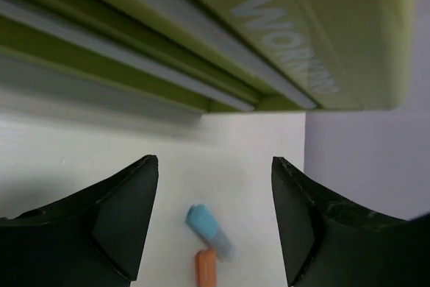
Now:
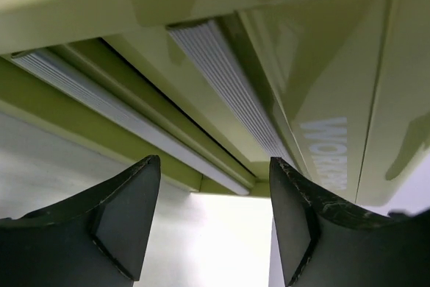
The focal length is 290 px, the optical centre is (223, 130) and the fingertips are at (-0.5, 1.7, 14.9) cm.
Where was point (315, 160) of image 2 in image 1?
[282, 58]
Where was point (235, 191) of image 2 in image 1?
[242, 109]
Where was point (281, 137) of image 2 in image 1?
[240, 38]
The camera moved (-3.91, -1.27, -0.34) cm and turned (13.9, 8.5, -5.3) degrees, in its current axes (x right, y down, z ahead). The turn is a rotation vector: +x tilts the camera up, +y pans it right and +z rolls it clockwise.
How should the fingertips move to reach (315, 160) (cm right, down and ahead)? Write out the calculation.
Match in image 1: (282, 58)
Lens distortion: small
With the camera's turn undone = (282, 58) rotated by (-13.9, -8.5, 5.3) degrees = (240, 134)
Shift in x = 240 - 315 = -75 px
Pixels from centre = 240 - 223 = 17 px
Depth = (focal length * move right - pixels from centre * move ahead) / shift = (290 * (-3.91) - 17 * (-0.34)) / (-75) = (-1133.9 - (-5.78)) / (-75) = -1128.12 / (-75) = 15.0 cm
Right of the camera = (x - centre x) * depth / focal length = (315 - 223) * 15.0 / 290 = 4.8 cm
Down from the camera = (y - centre y) * depth / focal length = (160 - 130) * 15.0 / 290 = 1.6 cm
From the fingertips = (right, down, depth) - fingertips = (4.8, 1.6, 15.0) - (-0.5, 1.7, 14.9) = (5.3, -0.1, 0.1) cm
If I closed now, would that point be between the fingertips? no
